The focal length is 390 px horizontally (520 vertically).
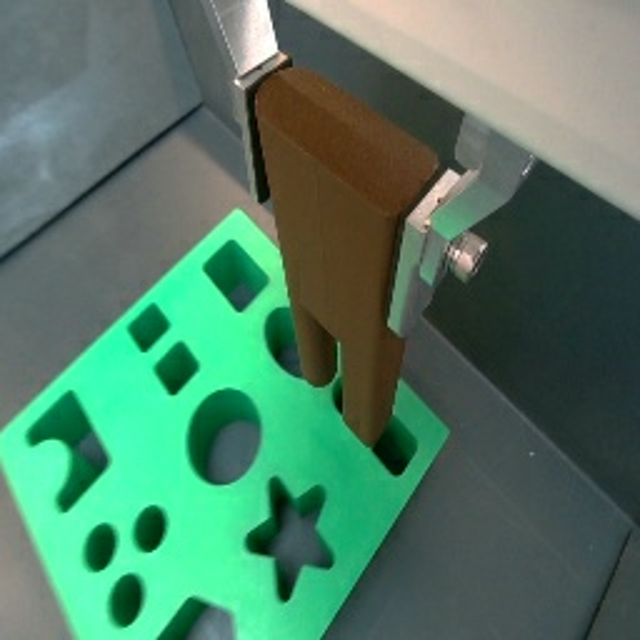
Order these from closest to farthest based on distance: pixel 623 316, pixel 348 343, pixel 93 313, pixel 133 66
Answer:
1. pixel 348 343
2. pixel 623 316
3. pixel 93 313
4. pixel 133 66

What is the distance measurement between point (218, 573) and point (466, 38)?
246mm

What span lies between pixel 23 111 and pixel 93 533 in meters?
0.356

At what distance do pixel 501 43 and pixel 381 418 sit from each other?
0.164m

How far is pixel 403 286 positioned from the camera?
12.1cm

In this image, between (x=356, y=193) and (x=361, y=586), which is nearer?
(x=356, y=193)

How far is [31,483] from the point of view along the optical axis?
0.265 m

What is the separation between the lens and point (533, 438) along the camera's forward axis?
316 mm

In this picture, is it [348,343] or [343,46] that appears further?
[343,46]

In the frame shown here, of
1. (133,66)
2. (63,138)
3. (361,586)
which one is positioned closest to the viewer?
(361,586)

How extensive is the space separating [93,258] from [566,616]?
0.473 metres

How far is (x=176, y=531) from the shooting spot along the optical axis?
250mm

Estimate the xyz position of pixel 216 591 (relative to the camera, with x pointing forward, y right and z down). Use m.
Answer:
(0.235, -0.059, 0.124)

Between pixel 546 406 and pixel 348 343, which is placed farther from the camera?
pixel 546 406

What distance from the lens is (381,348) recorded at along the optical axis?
15.5 centimetres

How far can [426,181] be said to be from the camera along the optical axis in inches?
4.24

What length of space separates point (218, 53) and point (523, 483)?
0.431 metres

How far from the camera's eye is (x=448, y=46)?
0.230 ft

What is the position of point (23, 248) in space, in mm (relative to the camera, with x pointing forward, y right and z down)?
(414, -310, -57)

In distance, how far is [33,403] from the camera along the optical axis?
0.288m

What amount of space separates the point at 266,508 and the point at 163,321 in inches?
6.10

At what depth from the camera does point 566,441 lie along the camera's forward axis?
0.305 meters

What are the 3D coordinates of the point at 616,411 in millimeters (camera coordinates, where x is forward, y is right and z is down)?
(268, 211, 48)
